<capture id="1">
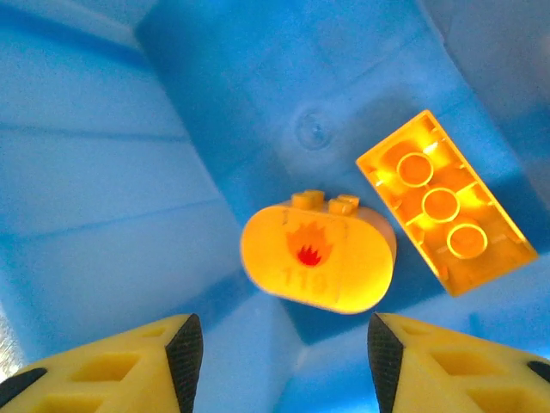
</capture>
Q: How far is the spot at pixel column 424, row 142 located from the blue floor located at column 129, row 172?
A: Around 0.117 m.
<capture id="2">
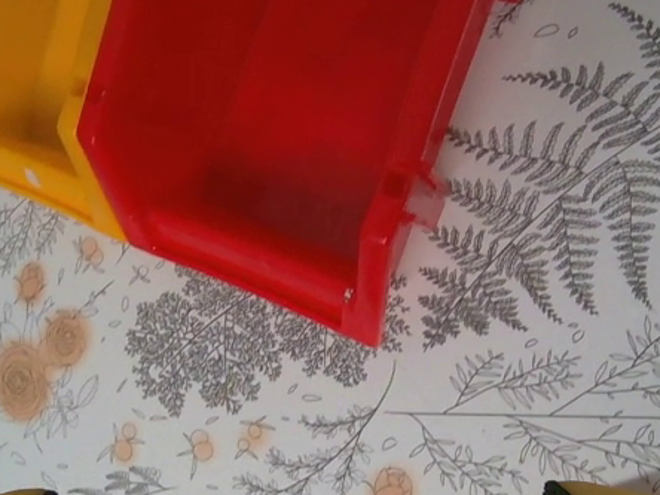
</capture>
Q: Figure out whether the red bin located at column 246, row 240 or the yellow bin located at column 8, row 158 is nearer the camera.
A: The red bin.
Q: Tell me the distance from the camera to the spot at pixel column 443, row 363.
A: Around 0.238 m.
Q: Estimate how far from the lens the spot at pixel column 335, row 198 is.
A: Around 0.255 m.
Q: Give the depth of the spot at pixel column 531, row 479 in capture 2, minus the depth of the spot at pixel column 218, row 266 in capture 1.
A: 0.071 m.
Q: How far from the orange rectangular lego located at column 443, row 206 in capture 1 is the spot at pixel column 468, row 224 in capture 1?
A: Around 0.011 m.
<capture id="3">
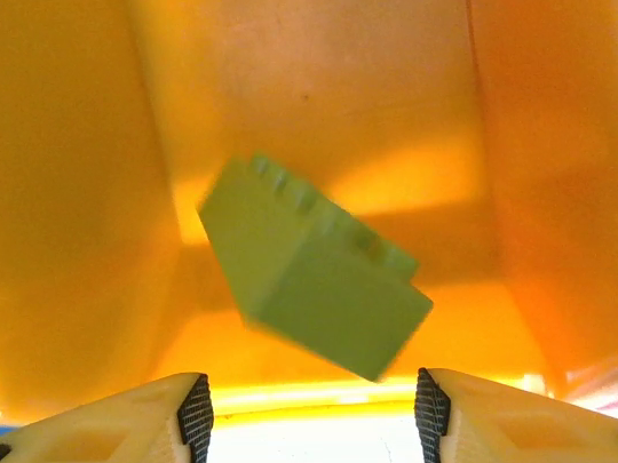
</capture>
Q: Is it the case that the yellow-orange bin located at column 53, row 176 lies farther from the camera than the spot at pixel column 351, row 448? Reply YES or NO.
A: NO.
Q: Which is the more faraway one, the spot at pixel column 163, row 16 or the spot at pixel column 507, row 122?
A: The spot at pixel column 163, row 16.
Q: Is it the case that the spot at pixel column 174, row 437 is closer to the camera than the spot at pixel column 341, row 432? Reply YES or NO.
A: YES.
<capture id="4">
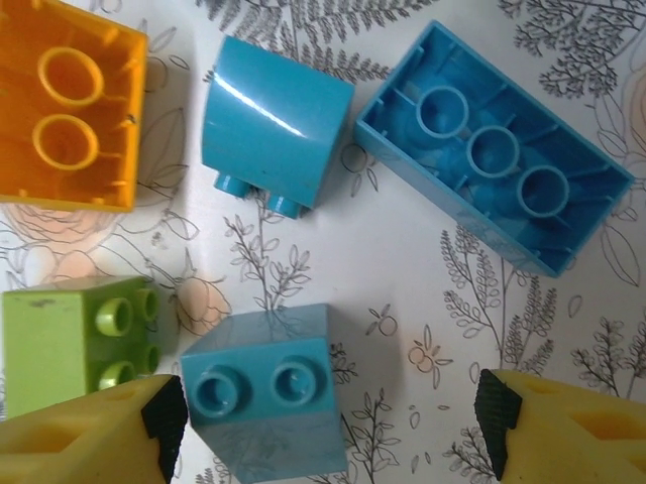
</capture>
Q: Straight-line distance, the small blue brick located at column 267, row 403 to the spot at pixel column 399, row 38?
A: Around 0.107 m.
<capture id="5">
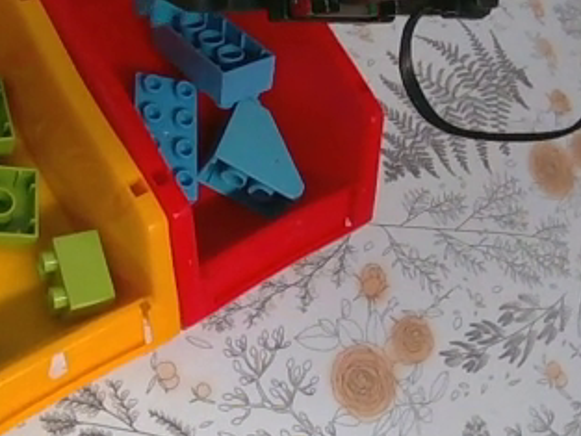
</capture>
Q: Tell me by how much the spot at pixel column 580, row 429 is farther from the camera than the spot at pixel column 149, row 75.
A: Around 0.081 m.
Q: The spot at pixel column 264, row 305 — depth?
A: Around 0.370 m.
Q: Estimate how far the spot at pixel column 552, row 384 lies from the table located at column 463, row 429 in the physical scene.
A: Around 0.075 m.
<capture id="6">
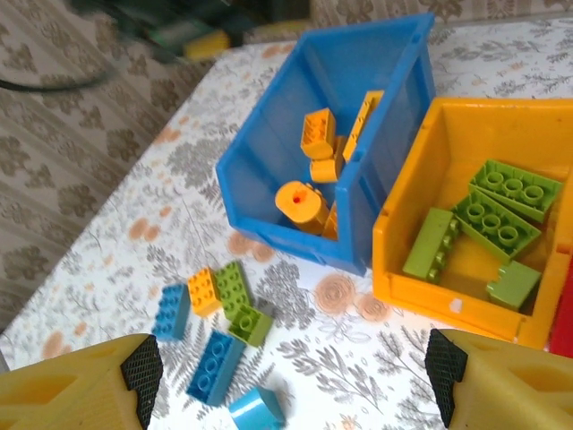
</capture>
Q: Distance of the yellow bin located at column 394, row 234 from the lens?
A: Around 0.278 m.
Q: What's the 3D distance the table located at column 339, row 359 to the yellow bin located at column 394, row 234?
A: Around 0.122 m.
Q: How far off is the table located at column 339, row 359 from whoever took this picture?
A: Around 0.307 m.
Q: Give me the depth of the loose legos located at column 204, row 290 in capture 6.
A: Around 0.397 m.
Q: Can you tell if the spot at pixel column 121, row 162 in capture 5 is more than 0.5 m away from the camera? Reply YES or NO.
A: NO.
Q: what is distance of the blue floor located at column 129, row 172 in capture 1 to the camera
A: Around 0.139 m.
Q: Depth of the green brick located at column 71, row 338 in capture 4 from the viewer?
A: Around 0.090 m.
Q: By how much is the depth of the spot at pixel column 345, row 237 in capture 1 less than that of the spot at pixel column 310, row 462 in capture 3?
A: 0.036 m.
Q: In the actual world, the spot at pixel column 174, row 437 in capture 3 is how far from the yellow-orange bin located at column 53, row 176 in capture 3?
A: Around 0.059 m.
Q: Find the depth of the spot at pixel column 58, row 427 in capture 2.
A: Around 0.300 m.
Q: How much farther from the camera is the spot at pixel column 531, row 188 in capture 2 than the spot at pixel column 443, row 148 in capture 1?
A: 0.109 m.
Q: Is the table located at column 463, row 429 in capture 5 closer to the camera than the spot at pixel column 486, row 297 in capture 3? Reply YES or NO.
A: NO.
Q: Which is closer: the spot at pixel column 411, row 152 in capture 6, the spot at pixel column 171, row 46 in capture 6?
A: The spot at pixel column 171, row 46 in capture 6.
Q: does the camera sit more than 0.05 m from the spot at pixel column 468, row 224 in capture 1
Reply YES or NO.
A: YES.
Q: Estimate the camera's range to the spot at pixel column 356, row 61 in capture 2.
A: Around 0.255 m.
